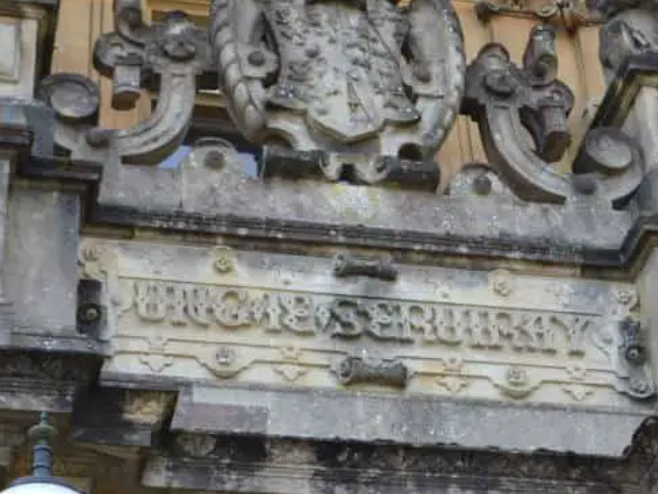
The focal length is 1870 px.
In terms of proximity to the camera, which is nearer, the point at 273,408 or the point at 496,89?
the point at 273,408

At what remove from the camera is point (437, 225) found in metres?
8.73

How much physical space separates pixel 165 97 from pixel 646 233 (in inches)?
92.6

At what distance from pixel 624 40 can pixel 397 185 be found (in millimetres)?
1675

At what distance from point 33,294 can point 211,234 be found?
913 millimetres

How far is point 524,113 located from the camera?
374 inches

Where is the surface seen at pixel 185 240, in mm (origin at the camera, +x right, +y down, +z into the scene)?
(-636, -30, 8305)

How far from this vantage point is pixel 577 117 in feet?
38.0

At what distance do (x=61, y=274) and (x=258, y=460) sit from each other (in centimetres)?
121

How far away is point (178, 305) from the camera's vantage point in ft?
26.7

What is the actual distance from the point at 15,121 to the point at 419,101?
213 centimetres

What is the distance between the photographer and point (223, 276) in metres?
8.28

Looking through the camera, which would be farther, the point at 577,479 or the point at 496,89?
the point at 496,89

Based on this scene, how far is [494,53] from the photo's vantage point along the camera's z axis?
963cm

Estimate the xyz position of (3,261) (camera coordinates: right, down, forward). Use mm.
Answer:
(-1341, 61, 7728)

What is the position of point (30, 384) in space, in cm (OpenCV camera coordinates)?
(-112, 52, 707)

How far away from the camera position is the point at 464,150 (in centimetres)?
1143

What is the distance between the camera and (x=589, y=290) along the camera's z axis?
8676 millimetres

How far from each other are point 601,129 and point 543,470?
2207 mm

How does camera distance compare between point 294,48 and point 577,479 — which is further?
point 294,48

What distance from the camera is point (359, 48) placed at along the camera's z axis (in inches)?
365
